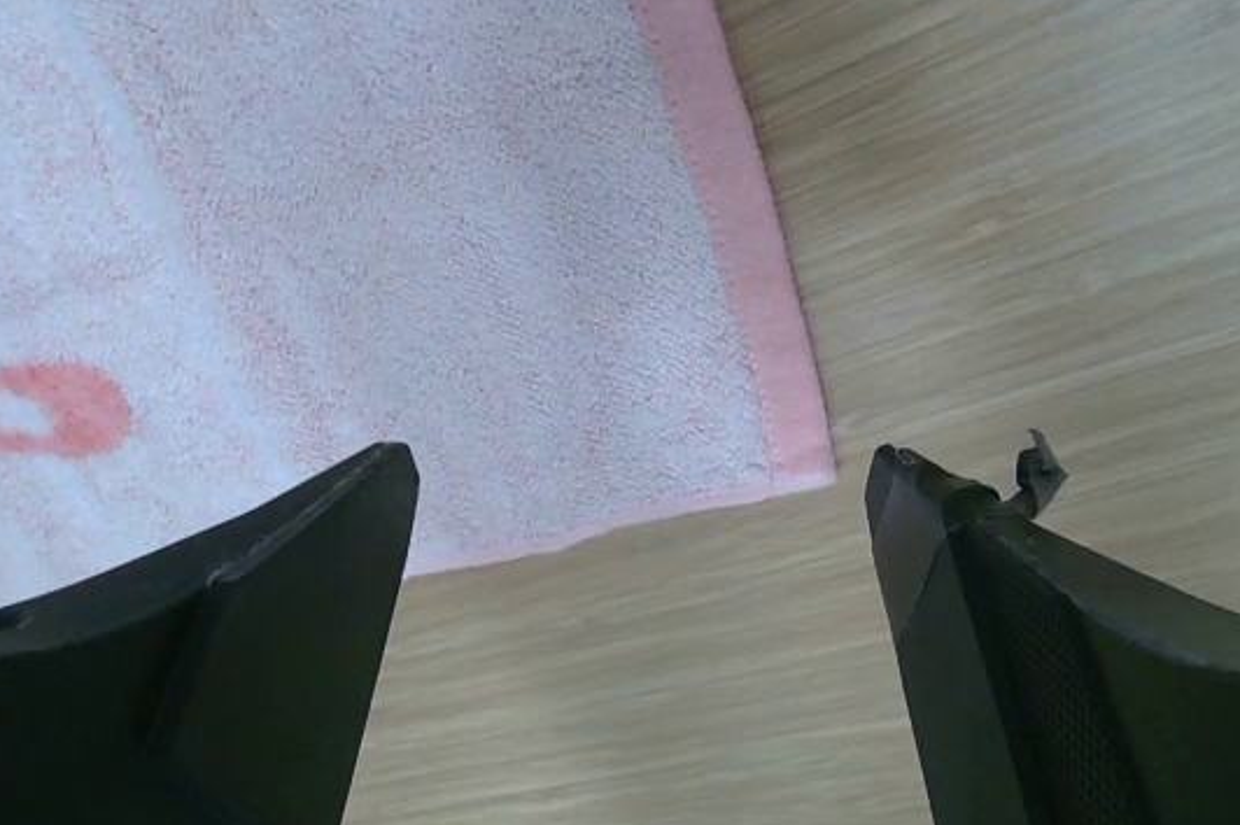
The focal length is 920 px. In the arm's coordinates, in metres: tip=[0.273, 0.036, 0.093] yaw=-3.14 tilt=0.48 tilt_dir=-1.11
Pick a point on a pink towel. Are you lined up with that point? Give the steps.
Pink towel: at (327, 120)
Going straight down, the gripper lands at: (717, 284)
Gap right in the image ≈ -0.098 m
Gap up in the image ≈ 0.034 m
Image right, in the arm's axes = (cos(yaw), sin(yaw)) = (cos(-3.14), sin(-3.14)) = (-1.000, -0.002)
Image up, in the arm's axes = (-sin(yaw), cos(yaw)) = (0.002, -1.000)
Move = gap right · image right + gap up · image up = -0.098 · (-1.000, -0.002) + 0.034 · (0.002, -1.000) = (0.098, -0.034) m
Target = tip + move = (0.273, 0.036) + (0.098, -0.034) = (0.371, 0.002) m
Distance to move = √(0.098² + (-0.034)²) = 0.104 m
Lined up (within 0.02 m)? 0.104 ≥ 0.02, so no
